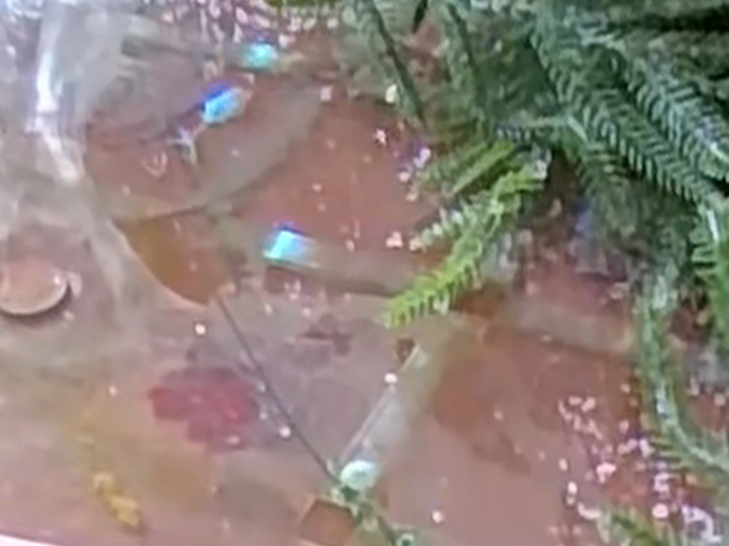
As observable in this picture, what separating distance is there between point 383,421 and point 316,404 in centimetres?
1.7

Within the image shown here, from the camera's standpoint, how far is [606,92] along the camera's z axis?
1.379ft

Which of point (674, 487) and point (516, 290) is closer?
point (674, 487)

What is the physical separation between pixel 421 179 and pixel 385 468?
0.348 ft

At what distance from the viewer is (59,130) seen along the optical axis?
44.6cm

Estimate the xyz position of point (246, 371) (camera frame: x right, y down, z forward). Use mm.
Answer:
(-30, 25, 374)

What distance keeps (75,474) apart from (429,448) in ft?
0.28

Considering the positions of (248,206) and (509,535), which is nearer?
(509,535)

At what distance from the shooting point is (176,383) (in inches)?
14.62

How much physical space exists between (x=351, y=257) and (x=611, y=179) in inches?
2.98

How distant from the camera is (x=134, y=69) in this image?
47.5 centimetres

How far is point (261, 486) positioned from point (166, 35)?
19.3 cm

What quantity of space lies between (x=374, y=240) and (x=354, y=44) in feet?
0.31

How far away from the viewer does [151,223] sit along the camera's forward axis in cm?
41.5

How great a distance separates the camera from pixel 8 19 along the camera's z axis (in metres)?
0.50

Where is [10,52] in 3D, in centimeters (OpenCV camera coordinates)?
(-11.4, -7.1, 48.2)

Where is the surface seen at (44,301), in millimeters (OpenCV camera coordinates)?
(-84, 8, 394)

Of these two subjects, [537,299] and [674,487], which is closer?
[674,487]

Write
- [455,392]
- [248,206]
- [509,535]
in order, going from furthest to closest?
1. [248,206]
2. [455,392]
3. [509,535]

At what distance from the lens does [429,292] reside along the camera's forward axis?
0.39 meters

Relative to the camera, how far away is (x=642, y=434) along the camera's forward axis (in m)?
0.35

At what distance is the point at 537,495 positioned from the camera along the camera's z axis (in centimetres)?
34.2

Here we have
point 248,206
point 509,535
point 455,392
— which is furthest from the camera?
point 248,206
